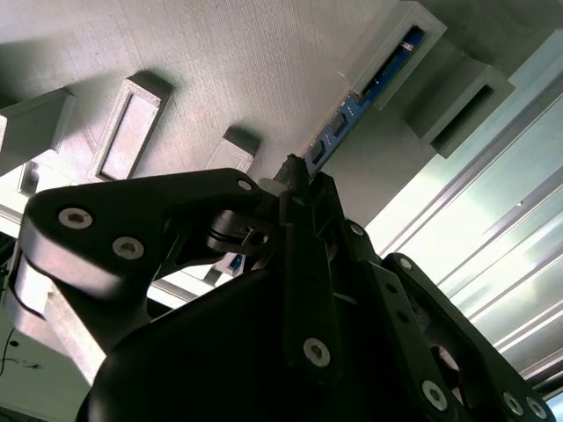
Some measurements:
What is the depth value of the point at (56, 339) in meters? It's about 0.076m away.
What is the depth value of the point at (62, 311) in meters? It's about 0.069m away.
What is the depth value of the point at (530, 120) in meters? It's about 0.162m away.
